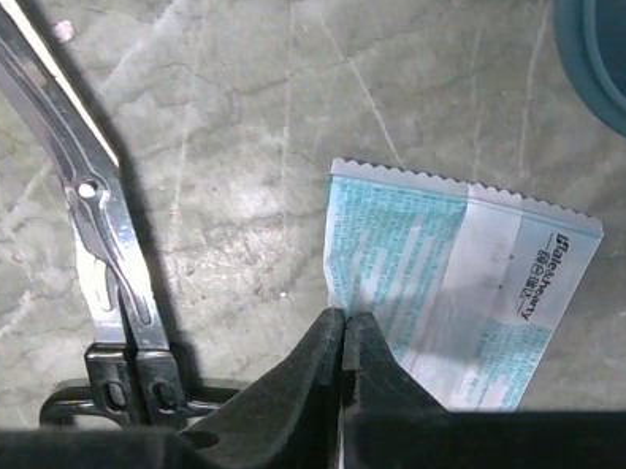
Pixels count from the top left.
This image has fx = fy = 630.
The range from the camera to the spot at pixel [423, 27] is 0.119 m.
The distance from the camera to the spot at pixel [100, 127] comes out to 0.138 m.
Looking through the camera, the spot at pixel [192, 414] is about 0.163 m away.
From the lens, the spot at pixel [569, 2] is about 0.088 m away.
